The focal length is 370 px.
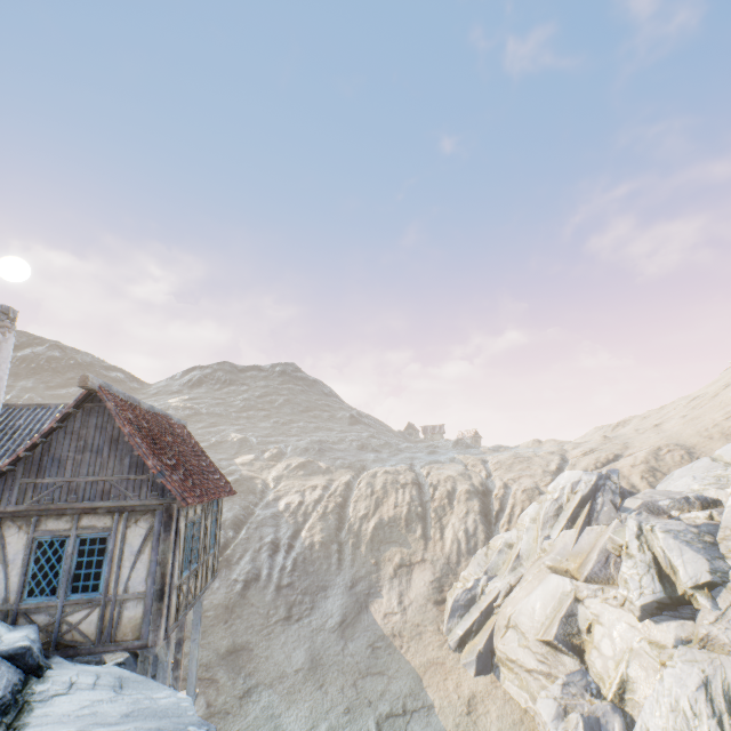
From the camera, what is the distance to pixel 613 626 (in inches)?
749

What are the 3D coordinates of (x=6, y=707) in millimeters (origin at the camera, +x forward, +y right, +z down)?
(5602, -5505, 5243)

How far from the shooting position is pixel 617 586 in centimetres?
2067

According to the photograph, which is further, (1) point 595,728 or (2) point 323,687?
(2) point 323,687

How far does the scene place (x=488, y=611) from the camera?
2547 cm

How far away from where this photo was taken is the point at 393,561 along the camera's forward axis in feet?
111

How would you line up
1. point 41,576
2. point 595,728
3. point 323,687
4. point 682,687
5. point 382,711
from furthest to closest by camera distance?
point 323,687 > point 382,711 > point 595,728 > point 682,687 > point 41,576

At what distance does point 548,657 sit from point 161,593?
2165 cm

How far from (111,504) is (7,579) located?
245 centimetres

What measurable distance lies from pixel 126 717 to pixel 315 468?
52236mm

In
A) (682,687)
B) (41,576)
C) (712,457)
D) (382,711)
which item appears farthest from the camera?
(712,457)

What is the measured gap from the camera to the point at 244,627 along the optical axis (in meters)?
26.6

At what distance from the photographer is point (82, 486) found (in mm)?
8742

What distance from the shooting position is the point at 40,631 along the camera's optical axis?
7.95 meters

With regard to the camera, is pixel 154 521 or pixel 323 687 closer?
pixel 154 521

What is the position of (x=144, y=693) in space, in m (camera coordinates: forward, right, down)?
(6.32, -3.82, 5.68)

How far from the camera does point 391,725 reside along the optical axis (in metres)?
19.1

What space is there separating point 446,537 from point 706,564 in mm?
21548

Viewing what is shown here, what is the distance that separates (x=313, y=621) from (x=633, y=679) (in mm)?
19981

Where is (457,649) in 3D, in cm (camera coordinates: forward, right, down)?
(2383, 599, 1850)

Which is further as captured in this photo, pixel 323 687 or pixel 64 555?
pixel 323 687

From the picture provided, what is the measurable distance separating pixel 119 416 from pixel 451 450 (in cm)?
7265

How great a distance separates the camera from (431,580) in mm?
30750
